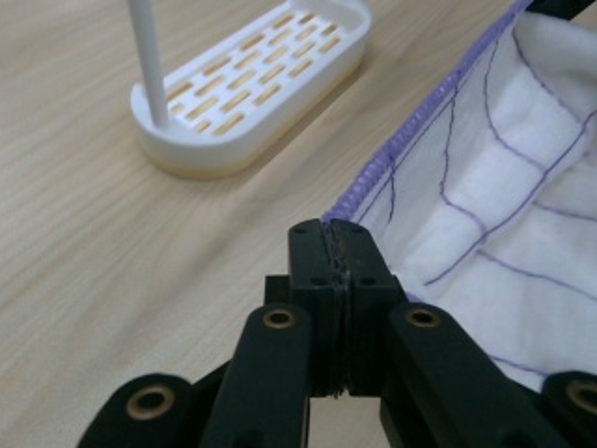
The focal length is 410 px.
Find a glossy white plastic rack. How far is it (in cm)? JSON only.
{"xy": [215, 111], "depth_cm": 20.8}
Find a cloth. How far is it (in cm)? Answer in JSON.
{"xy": [515, 198], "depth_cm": 20.5}
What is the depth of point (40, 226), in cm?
17.6
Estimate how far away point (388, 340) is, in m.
0.070
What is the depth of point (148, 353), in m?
0.152
